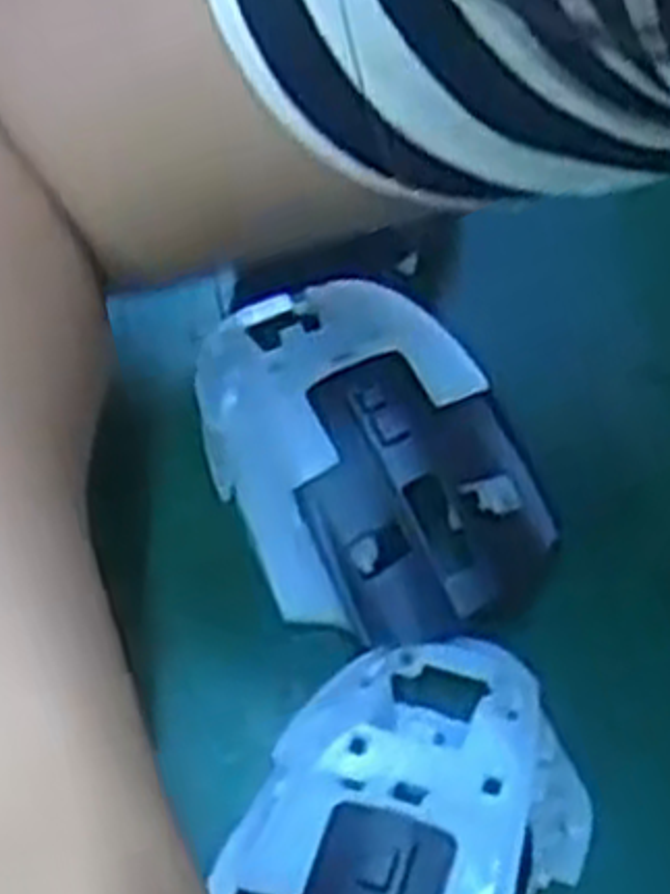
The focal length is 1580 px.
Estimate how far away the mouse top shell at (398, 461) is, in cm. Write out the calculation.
Endpoints: (284, 294), (449, 638)
Actual span ≈ 9.1 cm
Span in pixels = sqrt((449 - 284)^2 + (638 - 294)^2) = 382 px
Depth = focal length * actual span / span in pixels = 1580 * 9.1 / 382 = 37.6 cm
